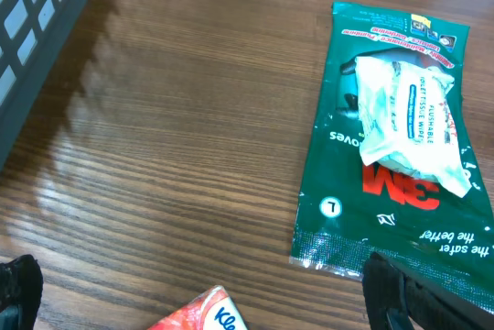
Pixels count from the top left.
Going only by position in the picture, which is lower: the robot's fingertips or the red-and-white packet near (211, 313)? the red-and-white packet near (211, 313)
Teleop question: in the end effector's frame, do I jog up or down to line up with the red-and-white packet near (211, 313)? down
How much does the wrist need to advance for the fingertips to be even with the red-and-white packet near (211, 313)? 0.048 m
